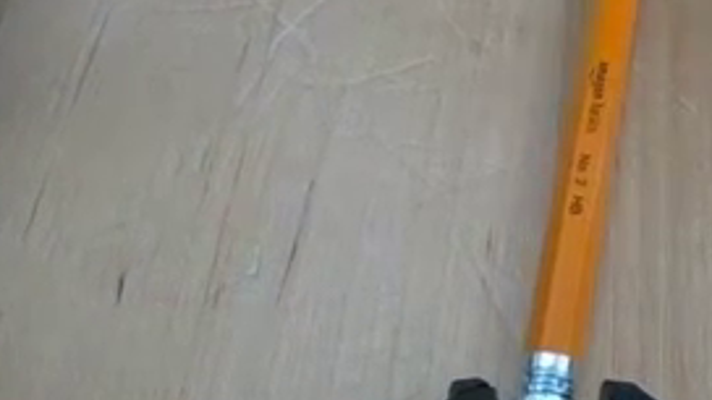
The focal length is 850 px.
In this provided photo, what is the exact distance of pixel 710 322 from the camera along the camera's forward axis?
0.323 ft

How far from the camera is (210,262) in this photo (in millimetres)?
109

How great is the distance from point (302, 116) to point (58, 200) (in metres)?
0.035

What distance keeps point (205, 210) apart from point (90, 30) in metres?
0.042

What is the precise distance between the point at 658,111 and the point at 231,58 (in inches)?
2.34

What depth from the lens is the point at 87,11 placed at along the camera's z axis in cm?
13.8

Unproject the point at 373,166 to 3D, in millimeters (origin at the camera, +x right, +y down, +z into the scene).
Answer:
(2, -4, 113)

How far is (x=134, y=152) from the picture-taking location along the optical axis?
11.9 cm

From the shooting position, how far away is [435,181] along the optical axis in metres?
0.111

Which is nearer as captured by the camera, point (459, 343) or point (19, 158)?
point (459, 343)

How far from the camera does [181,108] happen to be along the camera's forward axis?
0.121 m

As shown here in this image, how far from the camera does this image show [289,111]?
0.389 feet

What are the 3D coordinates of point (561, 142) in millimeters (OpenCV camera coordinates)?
(27, -8, 111)

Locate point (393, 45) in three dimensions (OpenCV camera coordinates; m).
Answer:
(0.006, -0.021, 0.122)

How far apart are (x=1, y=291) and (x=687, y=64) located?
97 millimetres

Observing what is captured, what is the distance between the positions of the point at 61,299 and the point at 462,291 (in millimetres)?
50

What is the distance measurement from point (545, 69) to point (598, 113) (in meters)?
0.012

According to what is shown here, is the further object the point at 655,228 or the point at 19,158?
the point at 19,158

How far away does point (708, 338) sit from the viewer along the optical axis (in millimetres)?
97

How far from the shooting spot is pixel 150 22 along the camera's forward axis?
13.6cm

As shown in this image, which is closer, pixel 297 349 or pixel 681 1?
pixel 297 349
